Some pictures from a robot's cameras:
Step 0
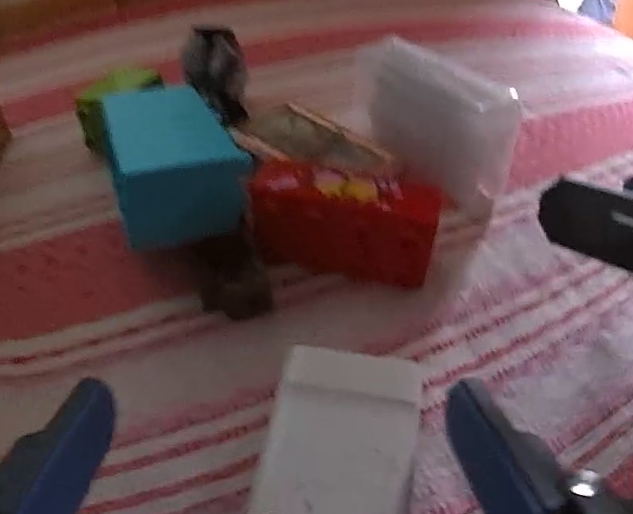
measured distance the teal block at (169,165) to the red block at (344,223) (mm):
58
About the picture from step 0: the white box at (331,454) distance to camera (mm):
105
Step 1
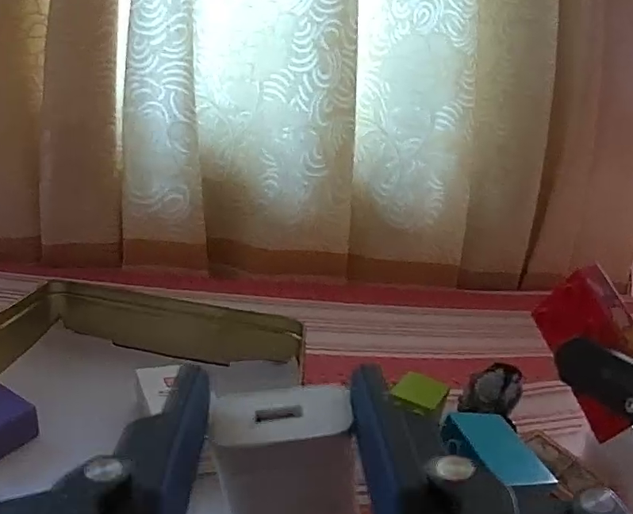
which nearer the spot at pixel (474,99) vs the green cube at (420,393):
green cube at (420,393)
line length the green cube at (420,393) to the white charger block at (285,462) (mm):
203
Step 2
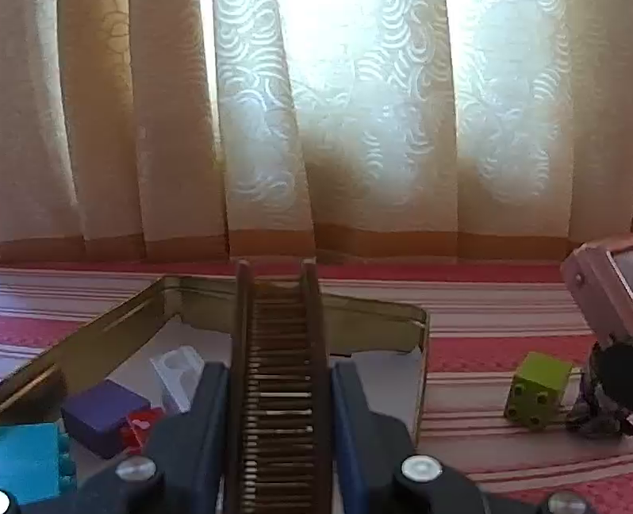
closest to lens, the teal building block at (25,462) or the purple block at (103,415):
teal building block
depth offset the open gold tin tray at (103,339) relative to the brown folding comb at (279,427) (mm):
179
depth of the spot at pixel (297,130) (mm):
472
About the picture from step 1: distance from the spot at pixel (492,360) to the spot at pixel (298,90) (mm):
324
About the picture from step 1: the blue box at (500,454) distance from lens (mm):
211
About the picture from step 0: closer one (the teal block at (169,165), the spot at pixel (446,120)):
teal block at (169,165)
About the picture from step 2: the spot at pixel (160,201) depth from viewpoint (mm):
487
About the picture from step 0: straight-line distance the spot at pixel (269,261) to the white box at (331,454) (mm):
85
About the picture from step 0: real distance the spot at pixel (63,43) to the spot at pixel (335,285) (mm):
363
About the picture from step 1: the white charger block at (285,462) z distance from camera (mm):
108
